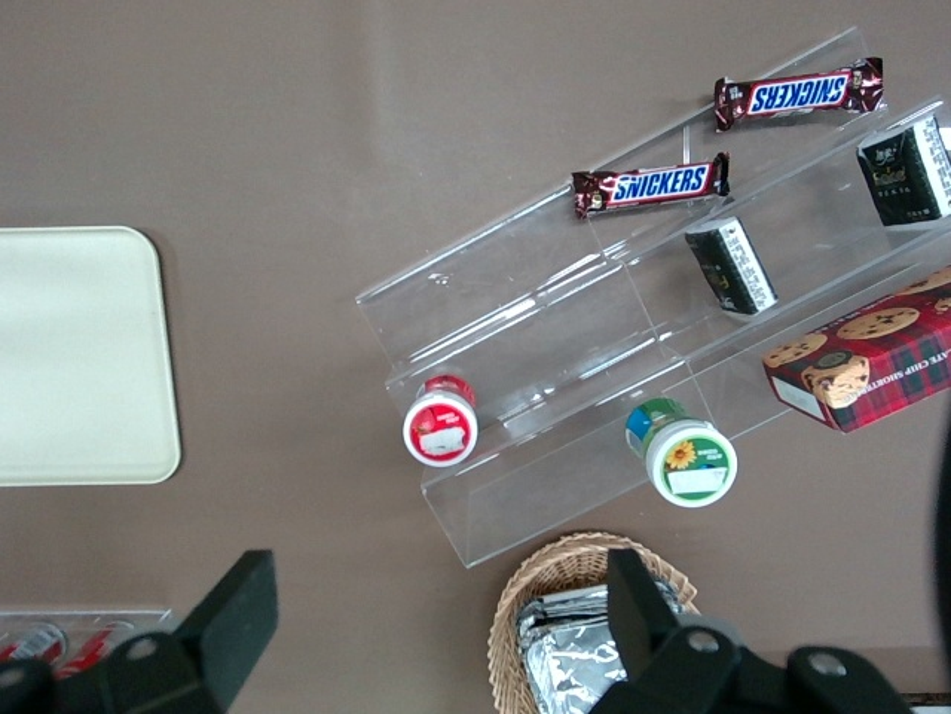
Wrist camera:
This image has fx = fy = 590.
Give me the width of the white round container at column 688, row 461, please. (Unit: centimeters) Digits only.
5.3
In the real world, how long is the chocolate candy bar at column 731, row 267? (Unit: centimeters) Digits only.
8.1
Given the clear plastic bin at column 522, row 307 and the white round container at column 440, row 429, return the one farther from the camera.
clear plastic bin
